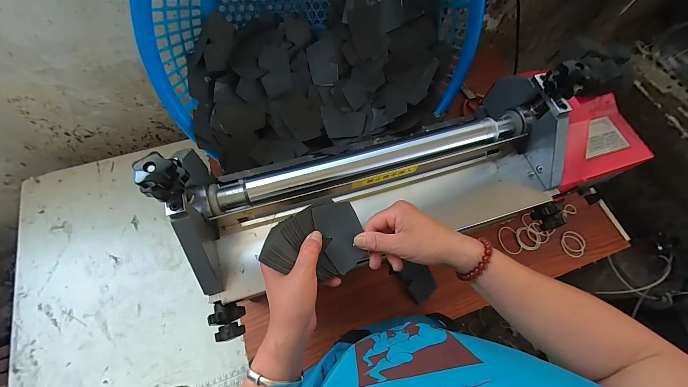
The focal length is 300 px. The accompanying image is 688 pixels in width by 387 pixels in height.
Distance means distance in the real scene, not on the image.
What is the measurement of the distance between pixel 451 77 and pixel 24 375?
3.052 feet

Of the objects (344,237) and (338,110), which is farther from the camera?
(338,110)

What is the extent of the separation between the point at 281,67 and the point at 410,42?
0.260m

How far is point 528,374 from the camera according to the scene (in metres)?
0.209

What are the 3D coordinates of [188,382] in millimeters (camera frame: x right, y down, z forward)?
(-265, 322, 505)

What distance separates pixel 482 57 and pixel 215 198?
2.786 feet

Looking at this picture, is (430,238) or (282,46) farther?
(282,46)

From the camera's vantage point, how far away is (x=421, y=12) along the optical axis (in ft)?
1.833

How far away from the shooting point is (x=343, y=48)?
22.39 inches

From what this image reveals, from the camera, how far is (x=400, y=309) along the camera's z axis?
578mm

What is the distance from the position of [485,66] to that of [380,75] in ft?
1.505

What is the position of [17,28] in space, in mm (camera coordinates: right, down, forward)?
(-507, -257, 458)

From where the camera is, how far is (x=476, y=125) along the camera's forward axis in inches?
17.99

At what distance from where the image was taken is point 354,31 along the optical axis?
1.825 ft

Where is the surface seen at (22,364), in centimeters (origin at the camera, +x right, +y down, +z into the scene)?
(-54.0, 28.8, 49.6)

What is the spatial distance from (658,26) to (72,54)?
1.359 m

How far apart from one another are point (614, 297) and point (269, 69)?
1.341 metres

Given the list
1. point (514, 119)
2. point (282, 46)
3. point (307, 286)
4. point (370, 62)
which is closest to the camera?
point (307, 286)

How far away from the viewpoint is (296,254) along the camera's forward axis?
32.9cm

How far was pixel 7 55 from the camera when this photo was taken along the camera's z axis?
0.487m

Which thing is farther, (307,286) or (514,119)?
(514,119)

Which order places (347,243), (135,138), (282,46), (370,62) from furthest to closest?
(135,138) → (370,62) → (282,46) → (347,243)

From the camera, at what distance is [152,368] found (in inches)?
20.04
